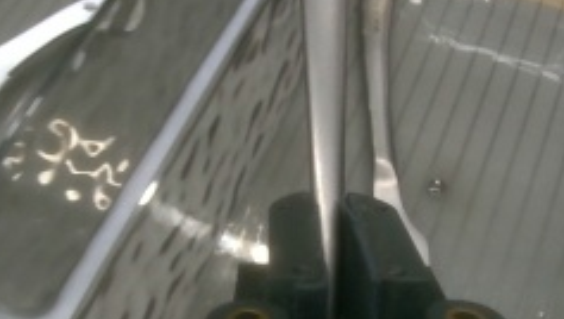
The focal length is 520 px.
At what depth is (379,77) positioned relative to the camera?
24.4cm

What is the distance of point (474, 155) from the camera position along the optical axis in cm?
22.6

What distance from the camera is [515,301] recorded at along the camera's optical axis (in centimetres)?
19.8

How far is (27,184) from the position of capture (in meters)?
0.169

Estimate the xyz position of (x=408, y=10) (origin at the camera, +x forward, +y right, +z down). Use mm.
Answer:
(261, 62, -73)

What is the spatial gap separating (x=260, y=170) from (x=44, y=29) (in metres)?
0.126

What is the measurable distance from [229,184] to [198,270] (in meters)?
0.036

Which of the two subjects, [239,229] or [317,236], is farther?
[239,229]

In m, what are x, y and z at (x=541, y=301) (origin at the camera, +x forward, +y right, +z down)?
(0.198, 0.101, 0.055)

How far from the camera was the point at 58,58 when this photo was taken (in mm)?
259

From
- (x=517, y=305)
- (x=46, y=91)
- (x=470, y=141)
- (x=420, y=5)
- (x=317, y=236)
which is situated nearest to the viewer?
(x=317, y=236)

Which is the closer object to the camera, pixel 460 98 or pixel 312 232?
pixel 312 232

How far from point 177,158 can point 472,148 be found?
0.137 metres

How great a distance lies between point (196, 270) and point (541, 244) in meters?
0.139

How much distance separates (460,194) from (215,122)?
112mm

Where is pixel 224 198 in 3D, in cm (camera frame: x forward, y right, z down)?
(20.3, -2.2, 1.6)

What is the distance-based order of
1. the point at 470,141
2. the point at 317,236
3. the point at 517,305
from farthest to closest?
the point at 470,141 > the point at 517,305 > the point at 317,236

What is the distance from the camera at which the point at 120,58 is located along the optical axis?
19.3cm

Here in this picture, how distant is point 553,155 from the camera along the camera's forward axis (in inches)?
8.79

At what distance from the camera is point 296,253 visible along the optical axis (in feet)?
0.266

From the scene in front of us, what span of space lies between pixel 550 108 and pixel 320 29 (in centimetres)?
17.9

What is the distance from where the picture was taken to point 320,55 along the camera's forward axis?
9.4 cm

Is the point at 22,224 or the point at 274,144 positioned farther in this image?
the point at 274,144
